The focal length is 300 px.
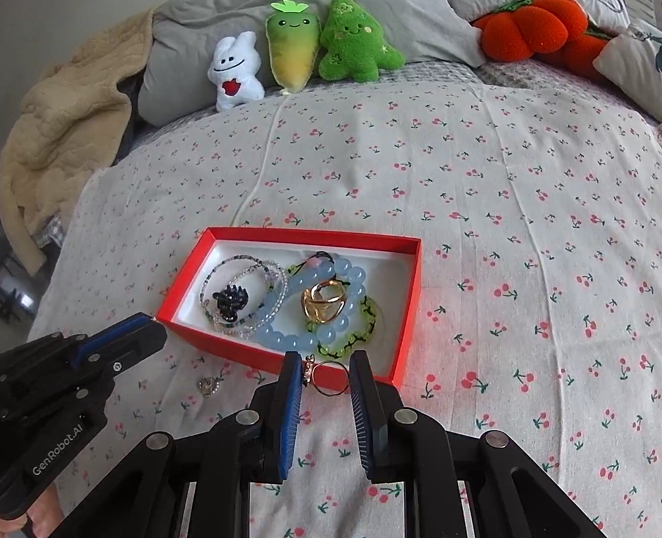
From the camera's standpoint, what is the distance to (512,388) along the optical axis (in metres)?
0.155

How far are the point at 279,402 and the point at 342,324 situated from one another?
9.5cm

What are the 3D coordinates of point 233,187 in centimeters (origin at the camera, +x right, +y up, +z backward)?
(-12.7, 10.9, -36.9)

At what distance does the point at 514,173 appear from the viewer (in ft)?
0.893

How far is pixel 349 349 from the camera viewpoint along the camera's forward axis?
0.562 ft

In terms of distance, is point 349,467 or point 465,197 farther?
point 465,197

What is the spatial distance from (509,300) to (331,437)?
160 millimetres

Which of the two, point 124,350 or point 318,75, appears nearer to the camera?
point 124,350

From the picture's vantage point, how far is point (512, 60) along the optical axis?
0.469 meters

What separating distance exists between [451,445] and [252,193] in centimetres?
33.5

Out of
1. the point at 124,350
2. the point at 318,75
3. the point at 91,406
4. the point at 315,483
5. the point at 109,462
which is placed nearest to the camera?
the point at 91,406

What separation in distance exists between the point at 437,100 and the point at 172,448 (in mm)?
429

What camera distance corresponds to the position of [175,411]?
19.9cm

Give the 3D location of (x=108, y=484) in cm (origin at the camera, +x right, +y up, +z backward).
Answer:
(-5.3, -5.0, -4.1)

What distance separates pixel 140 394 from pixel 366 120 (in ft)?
1.277

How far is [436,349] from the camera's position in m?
0.190

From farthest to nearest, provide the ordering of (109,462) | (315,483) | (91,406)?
(109,462), (315,483), (91,406)

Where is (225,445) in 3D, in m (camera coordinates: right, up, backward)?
(-0.027, -0.044, -0.062)

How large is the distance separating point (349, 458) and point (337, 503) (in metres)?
0.031

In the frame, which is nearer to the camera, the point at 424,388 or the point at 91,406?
the point at 91,406

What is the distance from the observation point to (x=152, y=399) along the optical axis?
207mm

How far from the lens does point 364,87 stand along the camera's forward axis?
0.395 m

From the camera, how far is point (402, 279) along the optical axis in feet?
0.605
